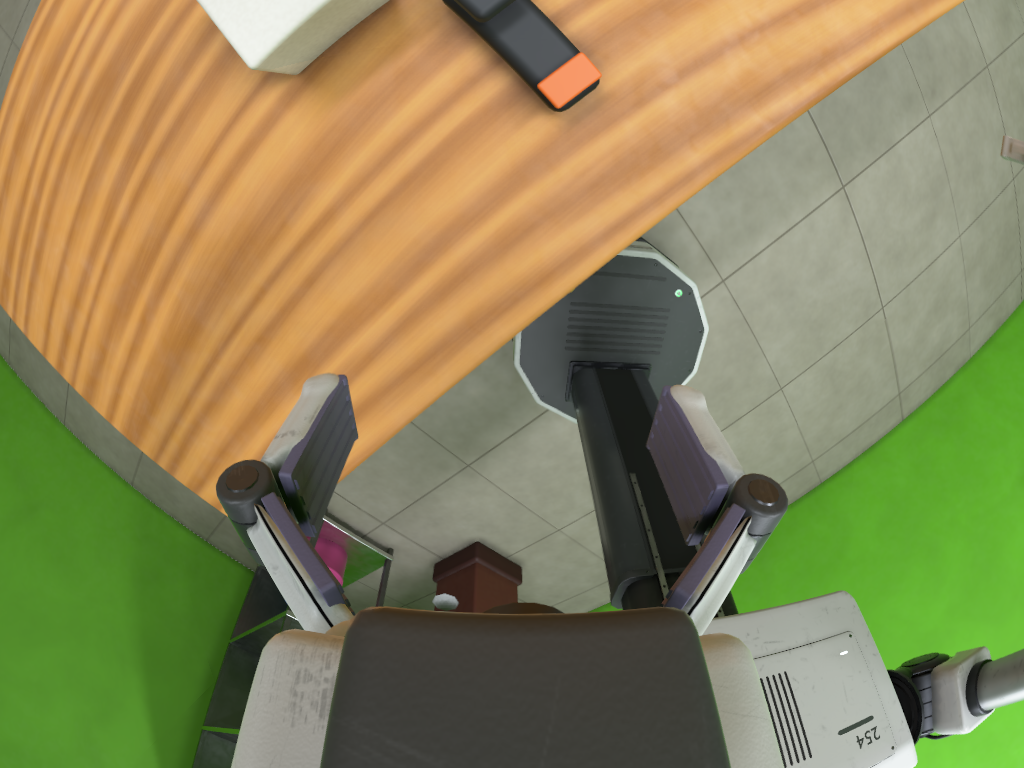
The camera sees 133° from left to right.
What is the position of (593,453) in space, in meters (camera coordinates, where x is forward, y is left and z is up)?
(0.939, -0.177, -0.151)

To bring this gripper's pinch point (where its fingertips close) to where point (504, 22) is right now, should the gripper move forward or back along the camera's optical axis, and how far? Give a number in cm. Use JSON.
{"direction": "forward", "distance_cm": 13.9}

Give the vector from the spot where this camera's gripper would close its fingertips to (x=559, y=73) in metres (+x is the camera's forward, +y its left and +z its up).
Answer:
(0.158, -0.041, 0.260)

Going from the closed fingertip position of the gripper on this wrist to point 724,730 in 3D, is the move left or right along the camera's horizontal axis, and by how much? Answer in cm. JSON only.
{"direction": "right", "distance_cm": 2.9}

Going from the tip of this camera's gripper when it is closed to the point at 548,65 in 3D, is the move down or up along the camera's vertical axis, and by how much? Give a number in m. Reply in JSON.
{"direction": "up", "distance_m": 0.271}

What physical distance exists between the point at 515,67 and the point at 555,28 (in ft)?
0.16

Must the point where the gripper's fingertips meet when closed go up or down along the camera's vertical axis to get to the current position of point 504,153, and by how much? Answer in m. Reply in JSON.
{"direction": "up", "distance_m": 0.220}

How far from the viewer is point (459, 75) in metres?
0.32

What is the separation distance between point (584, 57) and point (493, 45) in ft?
0.25

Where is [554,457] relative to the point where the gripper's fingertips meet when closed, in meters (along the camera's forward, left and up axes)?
(1.617, -0.174, -0.288)

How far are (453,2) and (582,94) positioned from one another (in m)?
0.14

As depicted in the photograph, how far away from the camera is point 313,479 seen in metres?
0.10

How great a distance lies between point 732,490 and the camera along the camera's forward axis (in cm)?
9.6

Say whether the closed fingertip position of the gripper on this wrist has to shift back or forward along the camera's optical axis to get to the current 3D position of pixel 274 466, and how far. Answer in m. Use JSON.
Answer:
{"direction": "back", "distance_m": 0.041}

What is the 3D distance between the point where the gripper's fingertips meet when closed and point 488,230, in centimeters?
31.4

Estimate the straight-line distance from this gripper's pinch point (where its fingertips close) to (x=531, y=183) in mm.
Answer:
315

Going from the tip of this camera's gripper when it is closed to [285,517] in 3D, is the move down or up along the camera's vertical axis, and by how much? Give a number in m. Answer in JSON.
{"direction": "down", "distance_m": 0.019}

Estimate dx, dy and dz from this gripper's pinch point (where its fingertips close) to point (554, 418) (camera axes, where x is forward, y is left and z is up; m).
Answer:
(1.507, -0.162, -0.121)

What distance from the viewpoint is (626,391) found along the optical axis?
3.645 feet

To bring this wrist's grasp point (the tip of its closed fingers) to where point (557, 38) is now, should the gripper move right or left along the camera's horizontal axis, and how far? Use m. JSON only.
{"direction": "right", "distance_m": 0.040}
